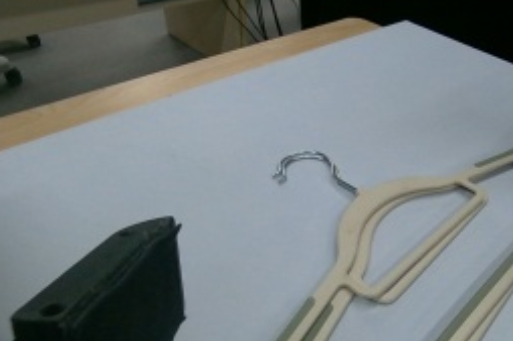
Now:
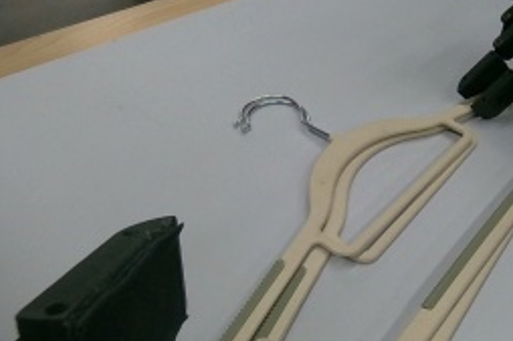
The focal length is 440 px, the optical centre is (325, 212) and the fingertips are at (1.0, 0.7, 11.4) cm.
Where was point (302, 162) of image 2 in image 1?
[331, 212]
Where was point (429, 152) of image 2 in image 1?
[445, 207]
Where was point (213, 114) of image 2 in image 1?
[253, 166]
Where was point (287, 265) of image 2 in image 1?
[317, 302]
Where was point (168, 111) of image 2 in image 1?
[215, 162]
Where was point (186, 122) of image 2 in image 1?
[231, 172]
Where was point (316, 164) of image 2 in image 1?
[344, 214]
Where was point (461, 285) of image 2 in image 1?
[470, 327]
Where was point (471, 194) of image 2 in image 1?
[481, 247]
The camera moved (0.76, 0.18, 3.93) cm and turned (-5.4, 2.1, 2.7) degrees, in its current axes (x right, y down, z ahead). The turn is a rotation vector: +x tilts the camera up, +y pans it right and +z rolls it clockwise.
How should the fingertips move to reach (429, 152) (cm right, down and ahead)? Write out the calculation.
In image 1: (445, 207)
Lens distortion: small
Without the rotation = (445, 207) rotated by (5.4, -2.1, -2.7) degrees = (427, 160)
Shift in y = 160 - 152 = 8 px, too small to triangulate
Depth by eye ≈ 31.5 cm
Right of the camera = (x - centre x) × depth / focal length = (429 - 325) × 31.5 / 440 = 7.4 cm
Down from the camera = (y - centre y) × depth / focal length = (152 - 212) × 31.5 / 440 = -4.3 cm
From the fingertips = (right, down, depth) - fingertips = (7.4, -4.3, 31.5) - (1.0, 0.7, 11.4) = (6.4, -5.0, 20.1) cm
Between the fingers? no
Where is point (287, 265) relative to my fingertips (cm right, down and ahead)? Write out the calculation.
In image 1: (317, 302)
Lens distortion: small
Without the rotation = (317, 302) rotated by (5.4, -2.1, -2.7) degrees = (304, 260)
Shift in x = 304 - 287 = 17 px
Pixels from centre = 304 - 325 = -21 px
Depth = (focal length × move right - pixels from centre × move ahead) / shift = (440 × 0.76 - (-21) × 3.93) / 17 = (334.4 - (-82.53)) / 17 = 416.93 / 17 = 24.5 cm
Right of the camera = (x - centre x) × depth / focal length = (287 - 325) × 24.5 / 440 = -2.1 cm
Down from the camera = (y - centre y) × depth / focal length = (265 - 212) × 24.5 / 440 = 3.0 cm
From the fingertips = (right, down, depth) - fingertips = (-2.1, 3.0, 24.5) - (1.0, 0.7, 11.4) = (-3.1, 2.3, 13.1) cm
Between the fingers? no
